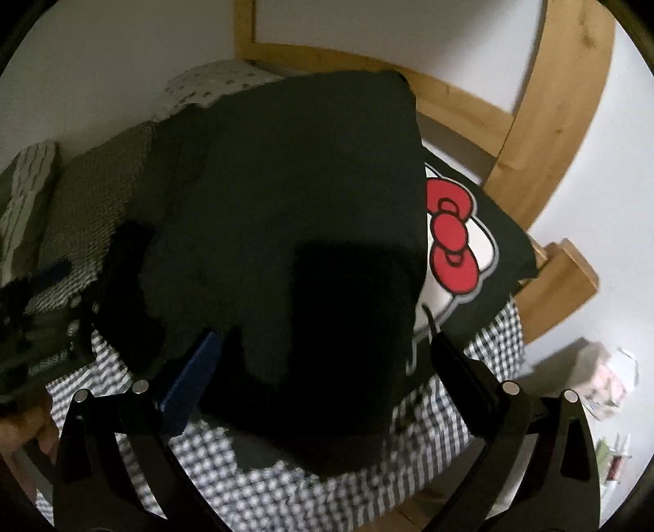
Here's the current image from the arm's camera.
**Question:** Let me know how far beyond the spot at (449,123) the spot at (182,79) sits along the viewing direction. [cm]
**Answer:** 29.2 centimeters.

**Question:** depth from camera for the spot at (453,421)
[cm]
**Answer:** I'd estimate 20.6 centimeters.

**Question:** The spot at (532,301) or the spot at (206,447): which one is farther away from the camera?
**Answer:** the spot at (532,301)

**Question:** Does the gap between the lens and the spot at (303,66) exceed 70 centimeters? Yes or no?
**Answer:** no

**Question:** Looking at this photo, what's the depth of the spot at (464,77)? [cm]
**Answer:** Roughly 23.7 centimeters.

